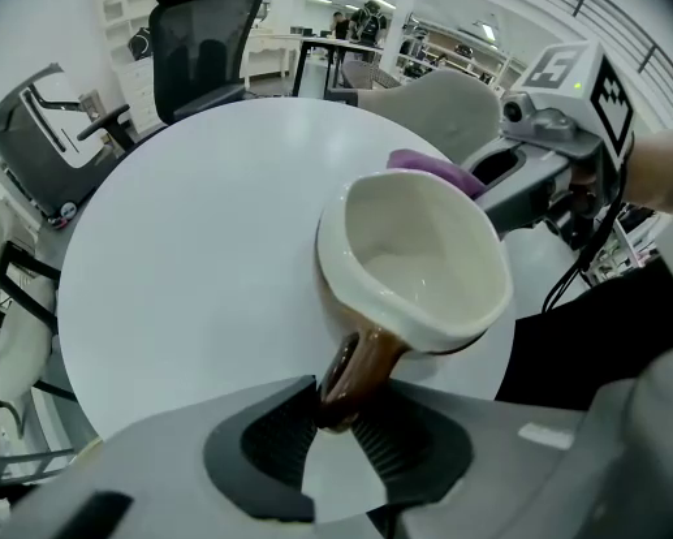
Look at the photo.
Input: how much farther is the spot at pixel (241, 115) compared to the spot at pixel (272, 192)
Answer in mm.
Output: 67
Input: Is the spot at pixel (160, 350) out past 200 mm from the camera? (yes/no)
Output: no
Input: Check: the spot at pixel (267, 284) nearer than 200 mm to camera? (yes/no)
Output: yes
